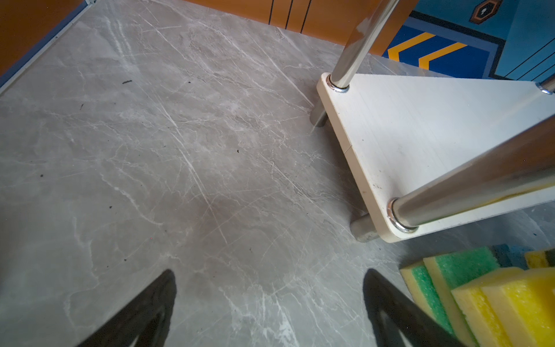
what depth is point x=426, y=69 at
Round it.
0.48 m
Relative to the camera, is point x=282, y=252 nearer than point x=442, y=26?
yep
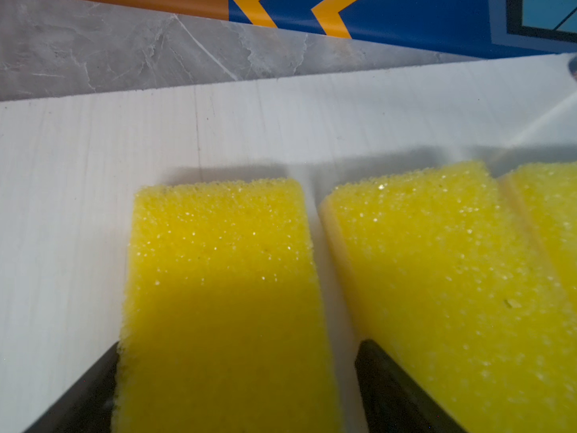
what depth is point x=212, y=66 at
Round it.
0.23 m
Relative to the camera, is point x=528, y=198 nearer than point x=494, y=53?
yep
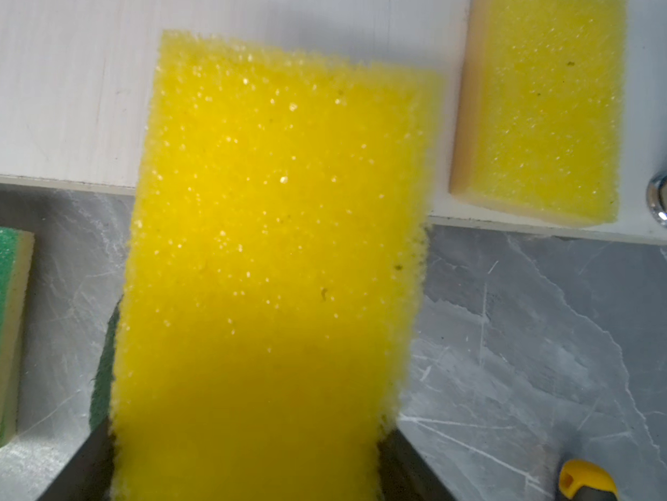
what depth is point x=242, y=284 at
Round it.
0.08 m
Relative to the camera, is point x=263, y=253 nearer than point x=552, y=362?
yep
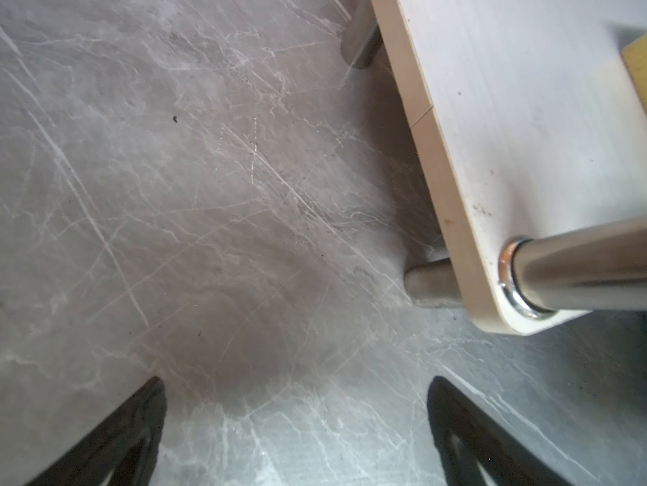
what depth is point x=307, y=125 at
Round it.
0.17 m
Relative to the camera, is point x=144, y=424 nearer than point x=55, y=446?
yep
